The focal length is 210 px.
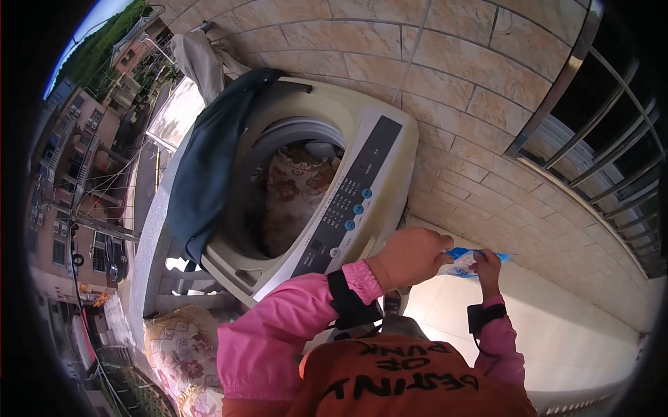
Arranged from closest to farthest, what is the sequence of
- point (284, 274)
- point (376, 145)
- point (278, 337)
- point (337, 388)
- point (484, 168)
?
point (337, 388), point (278, 337), point (284, 274), point (376, 145), point (484, 168)

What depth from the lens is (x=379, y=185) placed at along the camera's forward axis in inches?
15.84

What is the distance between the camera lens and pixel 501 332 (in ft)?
1.045

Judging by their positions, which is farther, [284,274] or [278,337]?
[284,274]

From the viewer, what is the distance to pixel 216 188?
1.399 ft

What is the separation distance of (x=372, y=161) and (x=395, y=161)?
50 millimetres

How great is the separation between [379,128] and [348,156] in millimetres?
92

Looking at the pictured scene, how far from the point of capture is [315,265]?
0.374m

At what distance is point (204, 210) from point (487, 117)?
68.4 cm

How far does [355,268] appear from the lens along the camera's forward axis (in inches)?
10.60

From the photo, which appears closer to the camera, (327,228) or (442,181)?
(327,228)

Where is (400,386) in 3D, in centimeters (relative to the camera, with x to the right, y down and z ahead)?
(6.1, 21.1, 18.7)

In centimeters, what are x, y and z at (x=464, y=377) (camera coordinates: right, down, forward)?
(15.8, 23.0, 19.4)

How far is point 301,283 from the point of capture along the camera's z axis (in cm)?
26.6

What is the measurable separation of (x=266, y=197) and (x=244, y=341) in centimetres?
65.9

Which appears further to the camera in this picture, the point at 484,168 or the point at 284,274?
the point at 484,168

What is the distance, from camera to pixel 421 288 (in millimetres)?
1171

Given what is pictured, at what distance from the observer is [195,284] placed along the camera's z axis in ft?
3.190

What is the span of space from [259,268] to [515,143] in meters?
0.655

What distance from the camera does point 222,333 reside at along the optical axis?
0.192m

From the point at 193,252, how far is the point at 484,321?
708mm

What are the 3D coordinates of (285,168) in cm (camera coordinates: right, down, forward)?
(-23.0, -15.2, 73.5)

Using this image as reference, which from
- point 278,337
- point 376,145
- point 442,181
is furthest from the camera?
point 442,181
